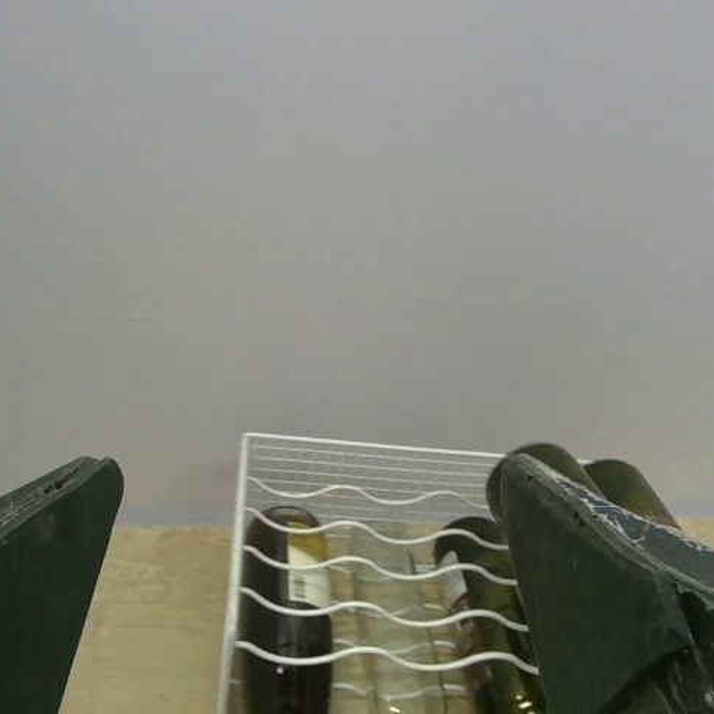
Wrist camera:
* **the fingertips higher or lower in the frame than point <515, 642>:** Higher.
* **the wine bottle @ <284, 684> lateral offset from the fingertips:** 3.1 centimetres left.
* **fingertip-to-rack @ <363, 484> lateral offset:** 2.9 centimetres right.
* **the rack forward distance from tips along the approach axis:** 22.5 centimetres.
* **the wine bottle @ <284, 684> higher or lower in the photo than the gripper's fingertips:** Lower.
